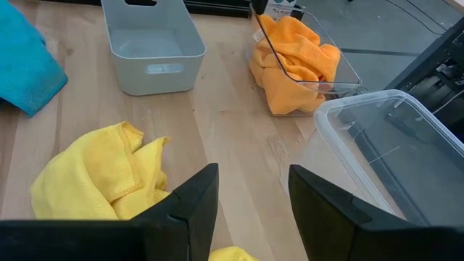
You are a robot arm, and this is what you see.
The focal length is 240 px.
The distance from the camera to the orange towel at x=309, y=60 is 41.0 cm.
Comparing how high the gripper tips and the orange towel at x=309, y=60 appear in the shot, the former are lower.
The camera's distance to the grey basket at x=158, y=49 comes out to 45.5 cm.
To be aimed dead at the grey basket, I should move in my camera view up.
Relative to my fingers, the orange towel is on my right.
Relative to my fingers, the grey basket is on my left.
